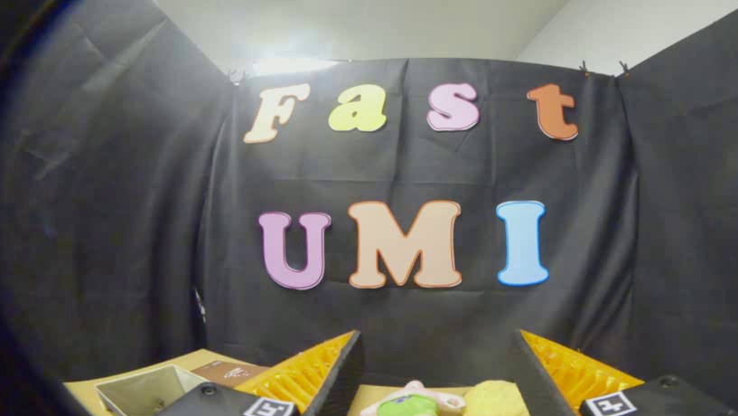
(1) how far is the surface at (230, 240) from the yellow round plush at (495, 407) in real life
Solution: 45.3 inches
(2) Which has the larger distance to the camera, the yellow round plush at (495, 407) or the surface at (486, 377)?
Solution: the surface at (486, 377)
(3) Can you estimate how far the surface at (200, 116) is from the surface at (449, 53)?
Solution: 96.4 inches
(4) how far between the surface at (524, 117) and the surface at (486, 377)
Solution: 44.6 inches
